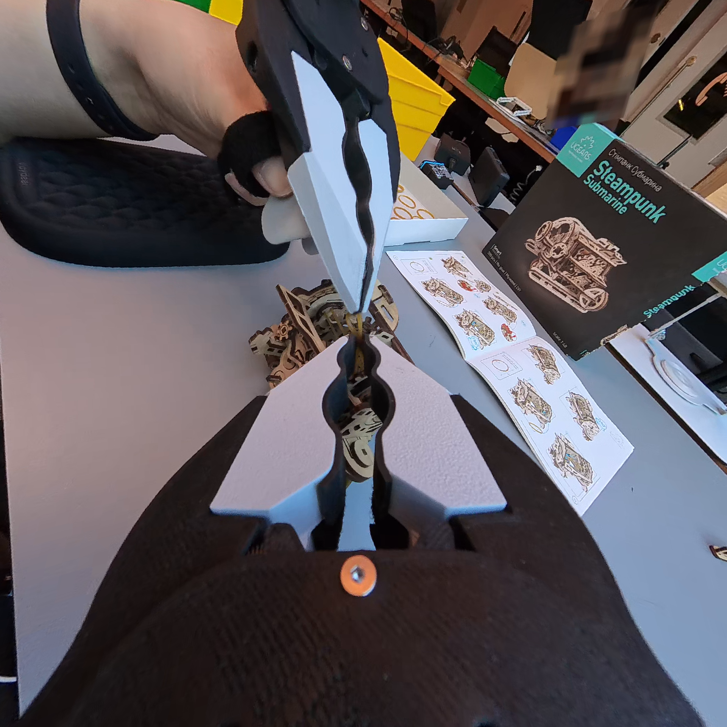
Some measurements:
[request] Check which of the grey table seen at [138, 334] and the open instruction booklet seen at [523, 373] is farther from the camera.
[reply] The open instruction booklet.
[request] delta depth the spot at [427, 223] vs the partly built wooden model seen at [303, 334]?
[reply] 20.8 cm.
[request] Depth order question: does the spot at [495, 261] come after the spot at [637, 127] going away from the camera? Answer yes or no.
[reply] No.
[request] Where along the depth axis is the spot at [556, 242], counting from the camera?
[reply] 36.1 cm.
